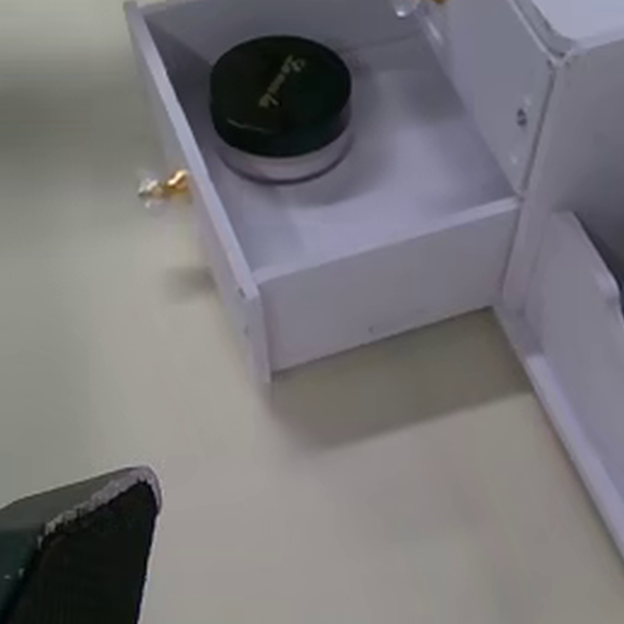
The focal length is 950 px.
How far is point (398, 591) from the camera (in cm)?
29.6
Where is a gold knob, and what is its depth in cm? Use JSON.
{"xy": [160, 189], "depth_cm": 33.4}
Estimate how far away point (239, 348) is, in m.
0.339
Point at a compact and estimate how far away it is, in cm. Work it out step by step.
Position in the image: (283, 90)
Endpoints: (280, 37), (280, 181)
Size in the image = 181 - 37 = 144 px
Physical size ≈ 5.6 cm
Distance = focal length * physical size / size in the image = 950 * 5.6 / 144 = 36.9 cm
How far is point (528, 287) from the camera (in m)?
0.329
